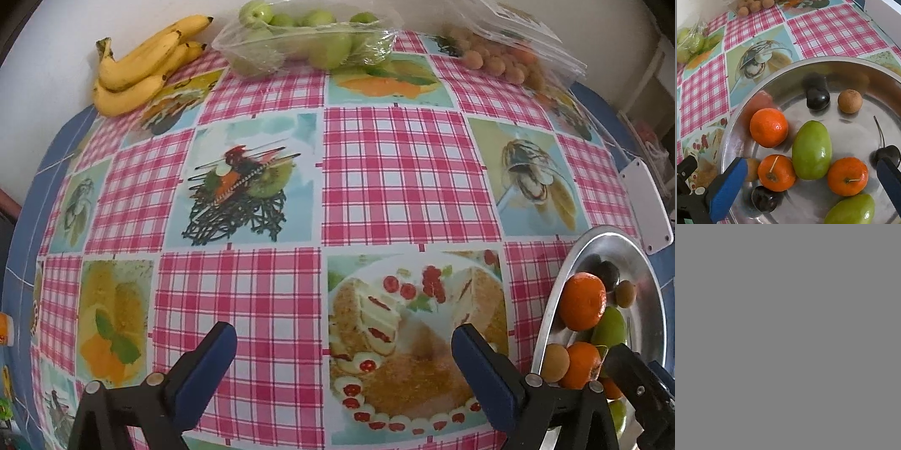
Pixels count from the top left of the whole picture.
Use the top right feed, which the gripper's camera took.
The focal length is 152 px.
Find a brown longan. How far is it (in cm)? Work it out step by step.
Pixel: (849, 101)
Edges: (850, 89), (850, 115)
Size in the image = 115 - 89 = 26 px
Actual size: about 2.6 cm
Depth = focal length * actual size / size in the image = 152 * 2.6 / 26 = 15.2 cm
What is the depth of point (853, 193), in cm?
11.6
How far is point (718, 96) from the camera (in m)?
0.201
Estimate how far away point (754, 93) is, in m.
0.151
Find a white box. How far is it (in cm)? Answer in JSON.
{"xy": [895, 18], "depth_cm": 15.7}
